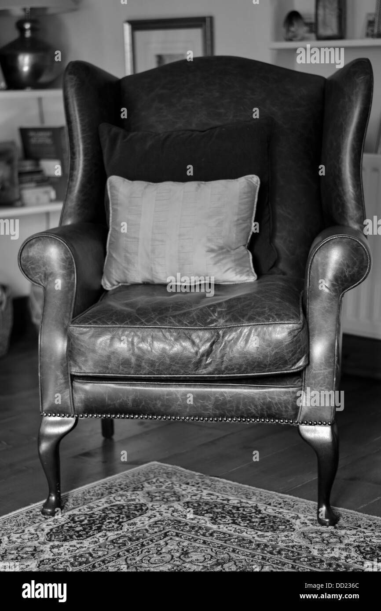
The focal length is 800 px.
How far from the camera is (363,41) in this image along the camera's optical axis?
2918mm

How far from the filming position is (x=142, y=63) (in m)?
3.67

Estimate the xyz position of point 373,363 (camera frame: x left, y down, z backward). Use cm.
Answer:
(-73, 23, -316)

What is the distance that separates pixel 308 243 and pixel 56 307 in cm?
82

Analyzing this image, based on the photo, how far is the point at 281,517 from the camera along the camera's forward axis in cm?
194

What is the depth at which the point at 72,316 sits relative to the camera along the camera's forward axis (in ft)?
6.41

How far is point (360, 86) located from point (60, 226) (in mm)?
916

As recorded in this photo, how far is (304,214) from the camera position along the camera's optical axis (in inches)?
93.9

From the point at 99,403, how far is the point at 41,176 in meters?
2.07

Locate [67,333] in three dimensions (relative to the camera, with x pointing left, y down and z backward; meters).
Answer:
(0.30, 0.07, -1.93)

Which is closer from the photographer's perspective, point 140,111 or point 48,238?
point 48,238

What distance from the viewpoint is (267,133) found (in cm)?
230

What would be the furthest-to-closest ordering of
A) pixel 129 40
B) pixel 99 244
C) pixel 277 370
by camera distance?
pixel 129 40 > pixel 99 244 > pixel 277 370

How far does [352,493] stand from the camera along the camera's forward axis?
208cm

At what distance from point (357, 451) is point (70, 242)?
106 cm

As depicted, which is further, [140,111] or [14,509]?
[140,111]

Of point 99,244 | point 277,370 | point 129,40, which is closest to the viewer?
point 277,370

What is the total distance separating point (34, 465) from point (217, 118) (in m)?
1.18

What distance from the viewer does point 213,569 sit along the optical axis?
5.50 ft

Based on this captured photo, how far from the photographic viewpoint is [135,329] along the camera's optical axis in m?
1.88

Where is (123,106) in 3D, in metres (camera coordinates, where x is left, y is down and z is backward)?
(0.22, -0.64, -2.56)

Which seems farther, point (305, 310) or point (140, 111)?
point (140, 111)
